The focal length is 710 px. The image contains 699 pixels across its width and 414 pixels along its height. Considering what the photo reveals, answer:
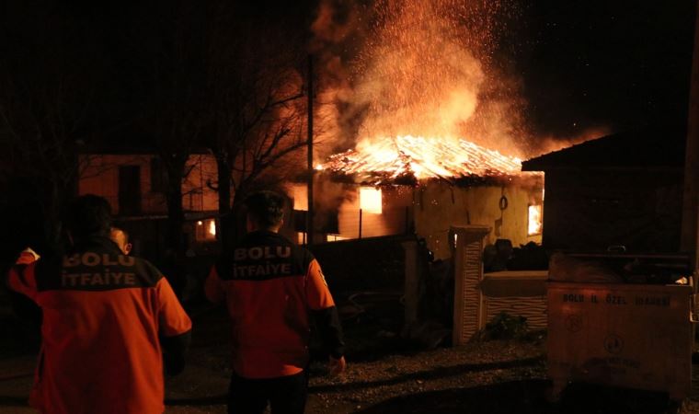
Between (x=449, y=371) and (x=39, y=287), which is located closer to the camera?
(x=39, y=287)

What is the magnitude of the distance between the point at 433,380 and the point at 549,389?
117cm

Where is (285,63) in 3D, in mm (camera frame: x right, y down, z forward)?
(-1716, -3840, 18969)

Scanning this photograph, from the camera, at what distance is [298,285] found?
3.62 m

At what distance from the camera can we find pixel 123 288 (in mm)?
3006

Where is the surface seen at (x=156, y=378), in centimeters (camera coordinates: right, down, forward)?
(-85, 76, 312)

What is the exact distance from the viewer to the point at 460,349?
7285 millimetres

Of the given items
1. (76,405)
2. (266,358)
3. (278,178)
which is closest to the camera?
(76,405)

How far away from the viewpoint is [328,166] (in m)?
20.3

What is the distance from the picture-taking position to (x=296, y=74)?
19594 millimetres

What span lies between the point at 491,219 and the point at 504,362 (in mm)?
14191

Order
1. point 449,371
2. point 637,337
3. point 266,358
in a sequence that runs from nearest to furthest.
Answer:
1. point 266,358
2. point 637,337
3. point 449,371

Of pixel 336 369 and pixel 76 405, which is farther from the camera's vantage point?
pixel 336 369

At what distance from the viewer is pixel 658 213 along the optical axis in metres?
12.3

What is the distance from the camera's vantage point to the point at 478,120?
24.4 m

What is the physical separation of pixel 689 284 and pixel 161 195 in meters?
22.9

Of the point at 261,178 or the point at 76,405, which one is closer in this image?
the point at 76,405

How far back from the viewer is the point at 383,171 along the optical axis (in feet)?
61.0

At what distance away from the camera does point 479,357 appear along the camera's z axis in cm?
682

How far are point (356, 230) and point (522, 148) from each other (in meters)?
7.63

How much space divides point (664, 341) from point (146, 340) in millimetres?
3544

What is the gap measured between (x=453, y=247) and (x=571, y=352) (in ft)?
10.8

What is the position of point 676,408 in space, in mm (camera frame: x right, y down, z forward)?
(2287, 1406, 4941)
